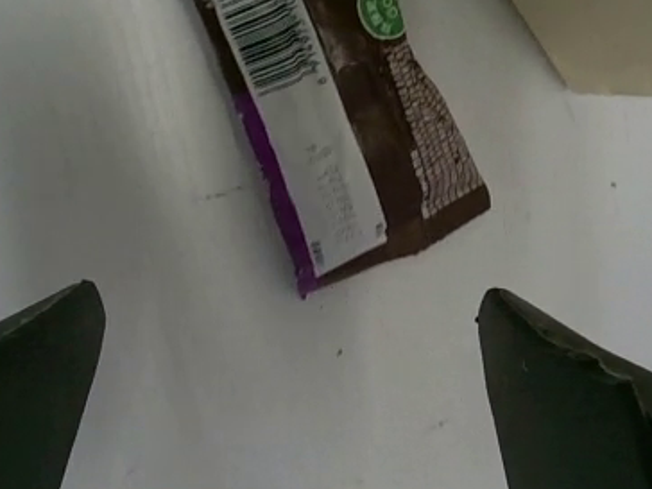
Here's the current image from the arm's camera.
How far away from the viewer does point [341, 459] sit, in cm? 21.7 centimetres.
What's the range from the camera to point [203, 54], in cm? 16.9 centimetres.
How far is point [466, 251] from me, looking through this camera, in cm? 21.4 centimetres.
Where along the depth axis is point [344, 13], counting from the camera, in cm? 16.1 centimetres.
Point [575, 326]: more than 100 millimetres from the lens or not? Yes.
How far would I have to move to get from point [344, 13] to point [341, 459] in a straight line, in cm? 13.2 centimetres.
